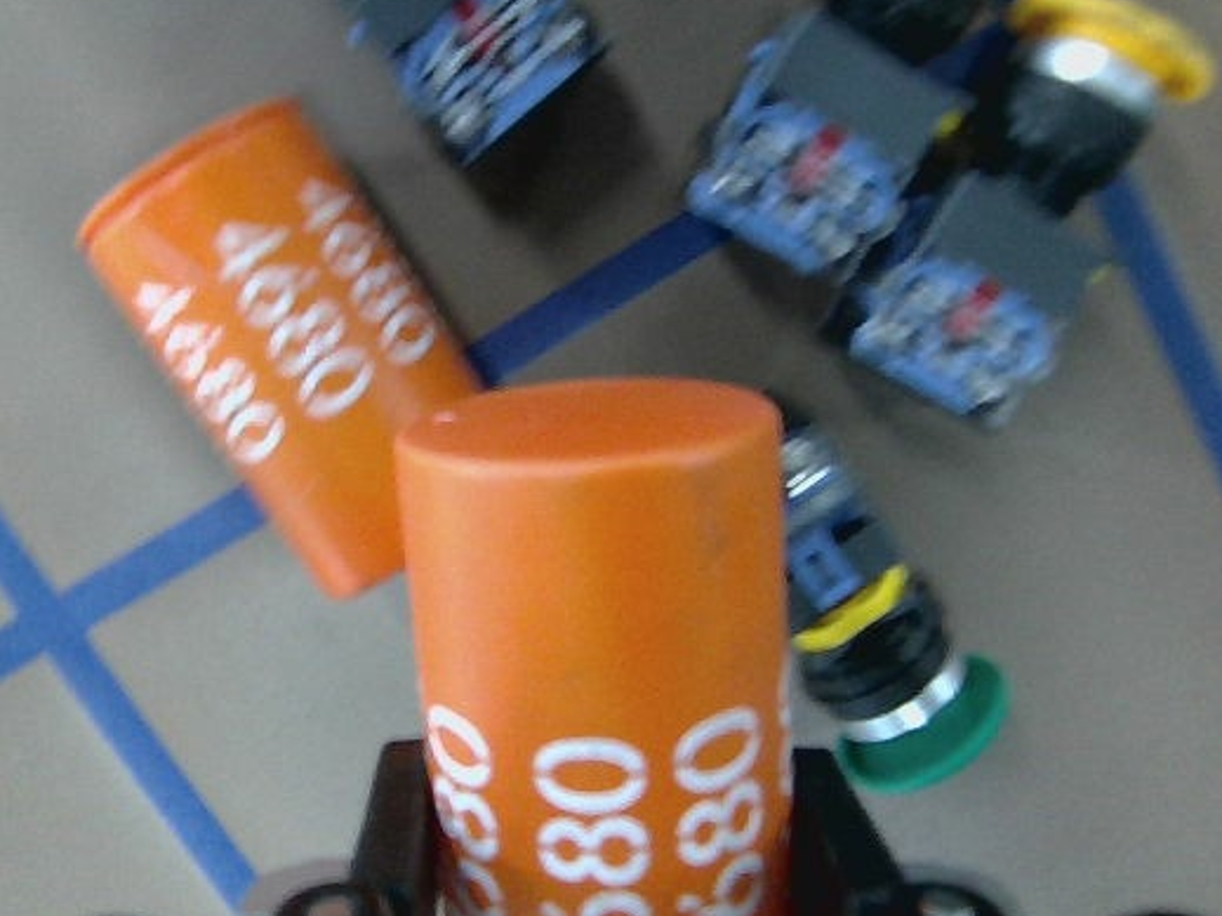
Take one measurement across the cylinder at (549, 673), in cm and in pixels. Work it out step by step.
Actual span ≈ 4.2 cm
Edge pixels: (420, 678), (787, 666)
Span in the image = √((787 - 420)² + (678 - 666)²) = 367 px
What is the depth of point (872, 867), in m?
0.121
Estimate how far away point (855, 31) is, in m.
0.191
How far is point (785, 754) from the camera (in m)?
0.129
